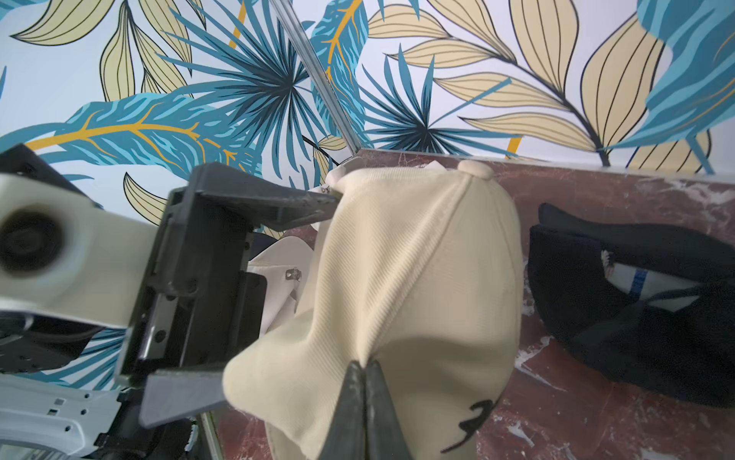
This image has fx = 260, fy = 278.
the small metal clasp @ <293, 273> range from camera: 455 millimetres
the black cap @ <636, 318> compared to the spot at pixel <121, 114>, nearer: The black cap @ <636, 318>
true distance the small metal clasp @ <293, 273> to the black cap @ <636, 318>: 449 millimetres
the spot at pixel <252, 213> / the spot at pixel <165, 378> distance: 89 millimetres
